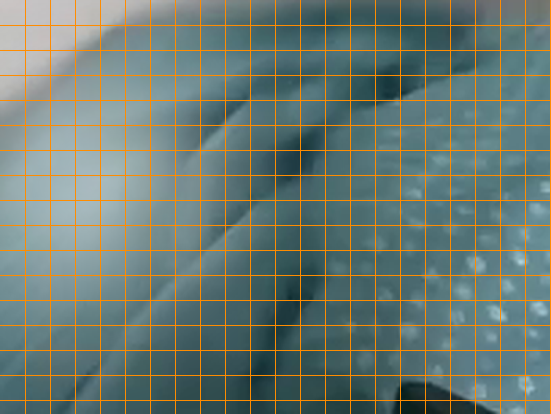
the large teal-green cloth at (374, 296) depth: 25.0cm.
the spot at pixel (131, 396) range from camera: 26.4cm.
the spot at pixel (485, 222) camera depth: 25.4cm.
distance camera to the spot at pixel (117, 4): 31.2cm.
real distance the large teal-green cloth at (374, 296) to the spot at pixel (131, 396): 7.9cm.
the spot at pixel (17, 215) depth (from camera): 28.9cm.
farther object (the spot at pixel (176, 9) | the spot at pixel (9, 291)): The spot at pixel (176, 9).
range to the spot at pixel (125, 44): 32.5cm.
